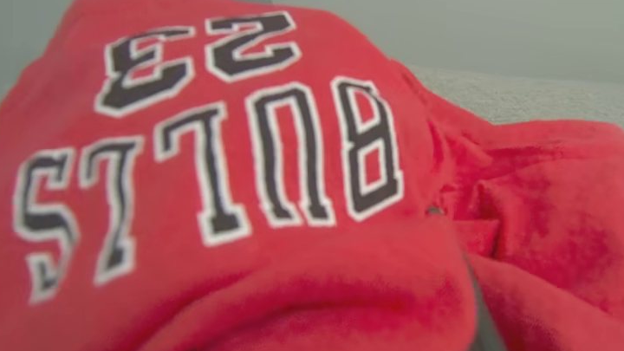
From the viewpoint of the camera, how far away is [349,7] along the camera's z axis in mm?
478

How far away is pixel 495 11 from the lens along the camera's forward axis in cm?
51.2

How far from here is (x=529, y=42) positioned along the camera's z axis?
1.831 feet

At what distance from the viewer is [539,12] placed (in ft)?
1.72

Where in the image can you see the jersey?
(208,218)

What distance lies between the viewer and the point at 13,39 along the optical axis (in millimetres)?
441

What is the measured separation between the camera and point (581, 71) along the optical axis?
0.62m

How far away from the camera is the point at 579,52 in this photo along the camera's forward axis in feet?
1.93
